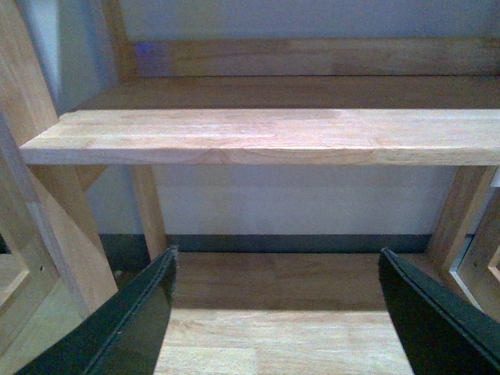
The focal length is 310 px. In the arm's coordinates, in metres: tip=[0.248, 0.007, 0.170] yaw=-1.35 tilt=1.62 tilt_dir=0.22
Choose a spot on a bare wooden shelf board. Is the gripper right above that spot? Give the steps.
Bare wooden shelf board: pixel (266, 133)
Where the gripper would land: (273, 344)
Gap right in the image ~ 0.007 m (measured parallel to the ground, though from here the point appears left of the landing spot)
Gap up in the image ~ 0.211 m
Image right, in the arm's axes = (cos(yaw), sin(yaw)) = (cos(-1.35), sin(-1.35)) = (0.219, -0.976)
Image up, in the arm's axes = (-sin(yaw), cos(yaw)) = (0.976, 0.219)
Move = gap right * image right + gap up * image up = 0.007 * (0.219, -0.976) + 0.211 * (0.976, 0.219) = (0.207, 0.039) m
Goal = tip + move = (0.248, 0.007) + (0.207, 0.039) = (0.455, 0.046) m
Length of the move = sqrt(0.207**2 + 0.039**2) = 0.211 m
Lined up (within 0.02 m)? 0.211 >= 0.02, so no
